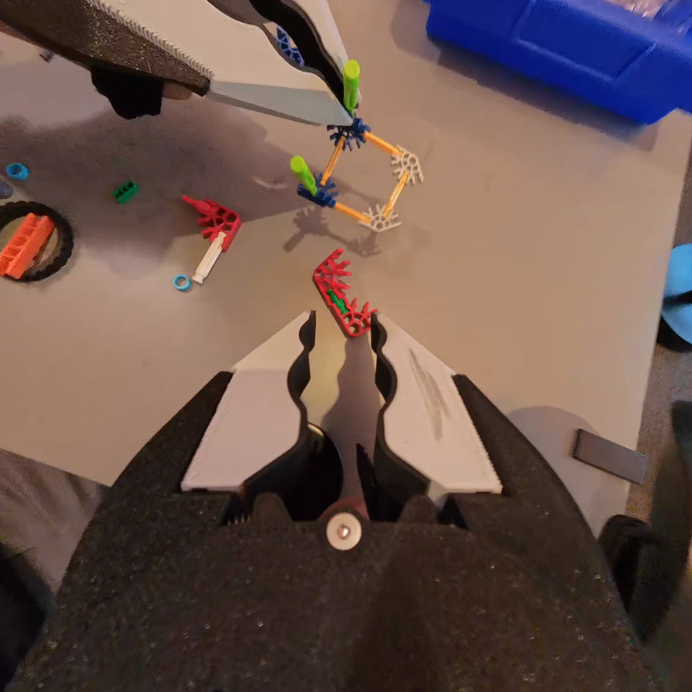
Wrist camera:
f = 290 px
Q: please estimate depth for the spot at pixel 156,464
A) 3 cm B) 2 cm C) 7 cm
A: C
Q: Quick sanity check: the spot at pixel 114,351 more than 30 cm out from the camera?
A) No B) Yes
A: A
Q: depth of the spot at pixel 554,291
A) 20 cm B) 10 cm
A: A
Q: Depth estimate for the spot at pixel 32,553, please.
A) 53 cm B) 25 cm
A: B
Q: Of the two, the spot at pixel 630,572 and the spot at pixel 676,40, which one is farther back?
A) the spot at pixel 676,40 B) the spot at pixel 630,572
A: A
